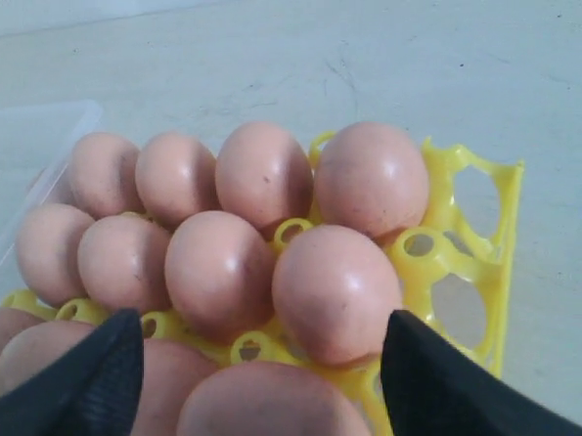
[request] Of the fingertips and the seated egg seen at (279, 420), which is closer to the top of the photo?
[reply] the fingertips
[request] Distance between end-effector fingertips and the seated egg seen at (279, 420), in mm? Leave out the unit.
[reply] 22
